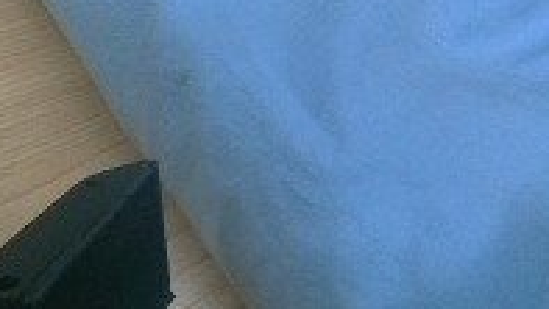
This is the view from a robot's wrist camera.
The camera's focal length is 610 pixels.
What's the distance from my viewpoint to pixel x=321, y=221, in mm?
100 mm
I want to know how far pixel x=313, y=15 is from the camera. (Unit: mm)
129 mm
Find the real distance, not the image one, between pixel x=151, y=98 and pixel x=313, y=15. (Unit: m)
0.038 m
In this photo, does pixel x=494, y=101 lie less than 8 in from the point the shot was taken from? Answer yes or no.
Yes
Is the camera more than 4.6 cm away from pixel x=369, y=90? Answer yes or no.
Yes
